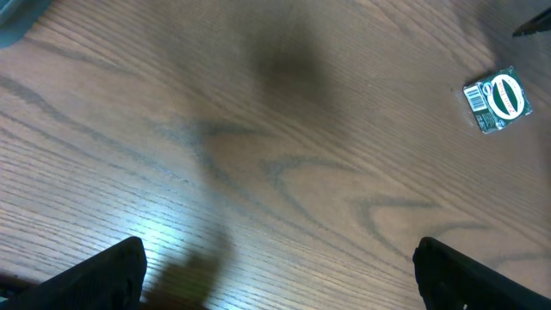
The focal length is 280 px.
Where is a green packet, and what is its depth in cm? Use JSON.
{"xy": [496, 96], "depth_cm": 33.4}
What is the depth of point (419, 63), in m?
0.337
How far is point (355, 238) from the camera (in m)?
0.304
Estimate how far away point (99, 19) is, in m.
0.257
